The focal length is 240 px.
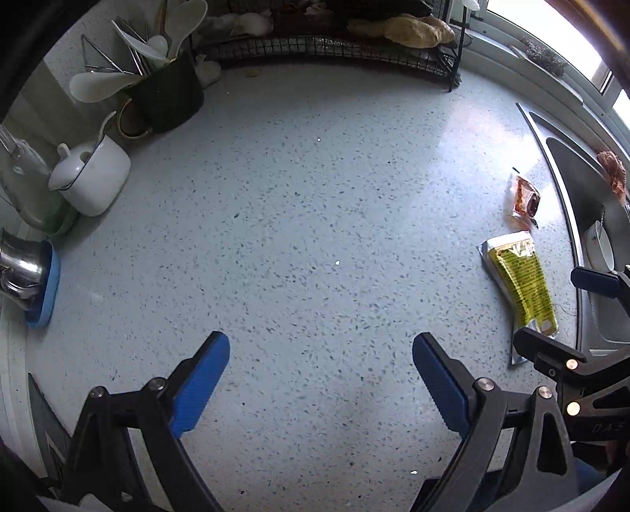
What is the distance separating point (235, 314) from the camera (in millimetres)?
156

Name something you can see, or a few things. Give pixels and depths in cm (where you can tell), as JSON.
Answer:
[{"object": "window", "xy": [612, 81]}, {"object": "speckled table", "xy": [315, 217], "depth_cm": 17.7}]

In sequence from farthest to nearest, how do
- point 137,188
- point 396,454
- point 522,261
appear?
point 137,188 > point 522,261 > point 396,454

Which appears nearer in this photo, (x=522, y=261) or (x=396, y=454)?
(x=396, y=454)

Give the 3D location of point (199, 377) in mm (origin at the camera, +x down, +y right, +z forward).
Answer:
(44, -46, 78)

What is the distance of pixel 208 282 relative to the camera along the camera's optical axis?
0.542 feet

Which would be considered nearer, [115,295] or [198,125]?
[115,295]

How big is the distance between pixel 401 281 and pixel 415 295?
1.3cm

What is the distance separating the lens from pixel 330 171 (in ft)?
0.622

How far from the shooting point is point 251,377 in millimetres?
141

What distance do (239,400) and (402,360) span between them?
110mm

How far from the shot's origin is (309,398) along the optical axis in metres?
0.135

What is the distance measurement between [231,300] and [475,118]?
32.9 cm

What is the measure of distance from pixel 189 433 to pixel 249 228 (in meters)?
0.164

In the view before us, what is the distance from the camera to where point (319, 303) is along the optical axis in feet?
0.511

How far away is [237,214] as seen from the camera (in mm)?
182

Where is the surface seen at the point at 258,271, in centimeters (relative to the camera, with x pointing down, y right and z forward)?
(0.5, -4.2, 16.6)

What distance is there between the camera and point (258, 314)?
0.156m
